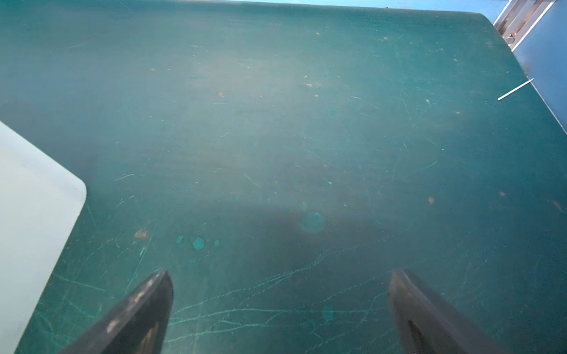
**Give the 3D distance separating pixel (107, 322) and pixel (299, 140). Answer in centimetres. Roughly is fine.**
About 18 centimetres

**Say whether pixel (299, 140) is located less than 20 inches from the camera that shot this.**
Yes

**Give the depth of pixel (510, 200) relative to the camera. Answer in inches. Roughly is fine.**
About 8 inches

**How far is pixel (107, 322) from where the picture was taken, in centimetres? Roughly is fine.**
About 7 centimetres

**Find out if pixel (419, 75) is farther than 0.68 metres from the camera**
No

